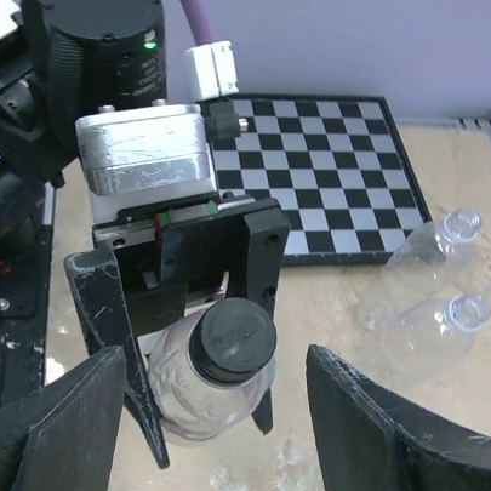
<question>How far forward until the jaws are level with the capped bottle near column 204, row 388? (Unit: millimeters)</question>
<answer>Roughly 16mm ahead of the tips.</answer>
<question>sideways move needed to align with the capped bottle near column 204, row 388? (Unit: millimeters)</question>
<answer>For the capped bottle near column 204, row 388: 5mm to the left.</answer>
